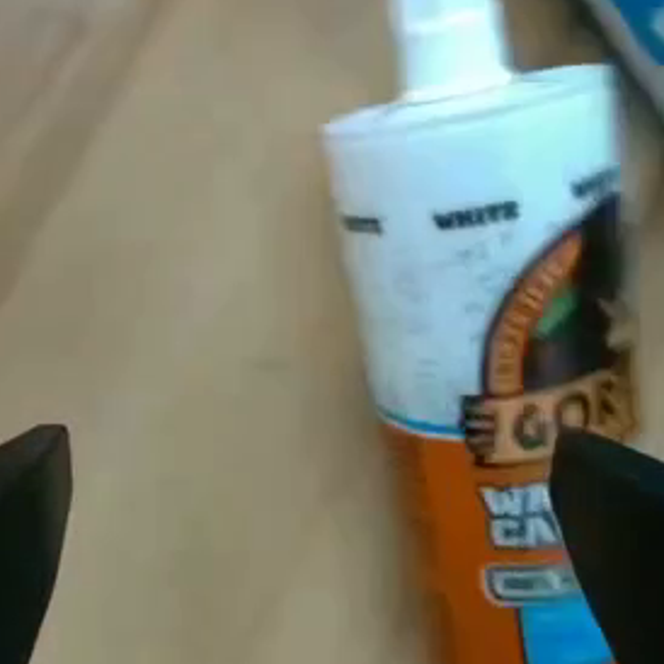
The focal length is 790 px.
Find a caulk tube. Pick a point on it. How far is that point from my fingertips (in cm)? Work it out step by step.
Where the fingertips would meet: pixel (330, 471), depth ≈ 11.0 cm
Caulk tube: pixel (476, 168), depth ≈ 12.9 cm
Forward = object depth - fingertip depth = 12.9 - 11.0 = 1.9 cm
Right of the fingertips ≈ 2.6 cm
Down from the fingertips ≈ -4.6 cm
Distance = √(forward² + right² + down²) = √(1.9² + 2.6² + (-4.6)²) = 5.6 cm
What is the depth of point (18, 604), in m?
0.087
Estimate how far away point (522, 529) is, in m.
0.151
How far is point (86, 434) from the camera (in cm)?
14.2
